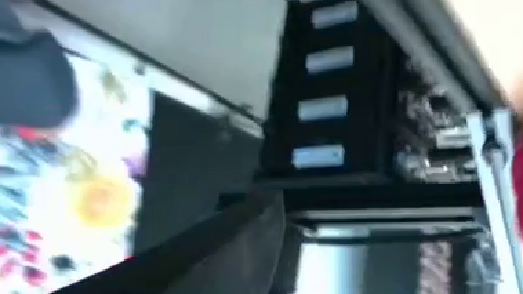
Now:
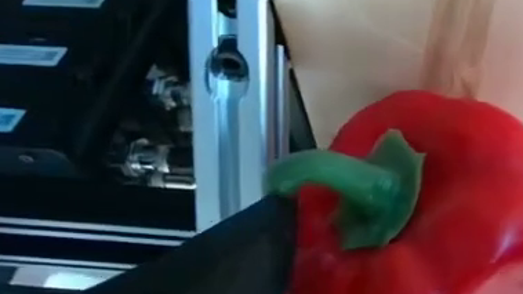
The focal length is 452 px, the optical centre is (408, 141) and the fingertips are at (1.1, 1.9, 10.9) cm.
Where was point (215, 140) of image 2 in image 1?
[494, 185]
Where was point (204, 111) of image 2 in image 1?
[486, 173]
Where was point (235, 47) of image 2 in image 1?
[495, 137]
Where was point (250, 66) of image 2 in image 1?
[505, 145]
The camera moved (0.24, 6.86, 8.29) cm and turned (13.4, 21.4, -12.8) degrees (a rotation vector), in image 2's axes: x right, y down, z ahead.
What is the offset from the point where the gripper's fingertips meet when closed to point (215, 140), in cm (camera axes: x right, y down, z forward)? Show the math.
In image 1: (494, 185)
Lens distortion: small
Without the rotation = (494, 185) rotated by (-13.4, -21.4, 12.8) degrees = (299, 297)
Disparity in y = 297 - 140 = 157 px
Pixels from centre = 297 - 141 = 156 px
Depth = (focal length × move down - pixels from centre × move ahead) / disparity = (452 × 6.86 - 156 × 8.29) / 157 = (3100.72 - 1293.24) / 157 = 1807.48 / 157 = 11.5 cm
Right of the camera = (x - centre x) × depth / focal length = (215 - 408) × 11.5 / 452 = -4.9 cm
Down from the camera = (y - centre y) × depth / focal length = (140 - 141) × 11.5 / 452 = 0.0 cm
Offset = (right, down, depth) - fingertips = (-4.9, 0.0, 11.5) - (1.1, 1.9, 10.9) = (-6.0, -1.9, 0.6) cm
Between the fingers? no
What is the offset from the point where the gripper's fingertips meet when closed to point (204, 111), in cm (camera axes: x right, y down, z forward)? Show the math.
In image 1: (486, 173)
Lens distortion: small
Without the rotation = (486, 173) rotated by (-13.4, -21.4, 12.8) degrees = (293, 282)
Disparity in y = 282 - 111 = 171 px
Pixels from centre = 282 - 141 = 141 px
Depth = (focal length × move down - pixels from centre × move ahead) / disparity = (452 × 6.86 - 141 × 8.29) / 171 = (3100.72 - 1168.89) / 171 = 1931.83 / 171 = 11.3 cm
Right of the camera = (x - centre x) × depth / focal length = (204 - 408) × 11.3 / 452 = -5.1 cm
Down from the camera = (y - centre y) × depth / focal length = (111 - 141) × 11.3 / 452 = -0.8 cm
Offset = (right, down, depth) - fingertips = (-5.1, -0.8, 11.3) - (1.1, 1.9, 10.9) = (-6.2, -2.7, 0.4) cm
Between the fingers? no
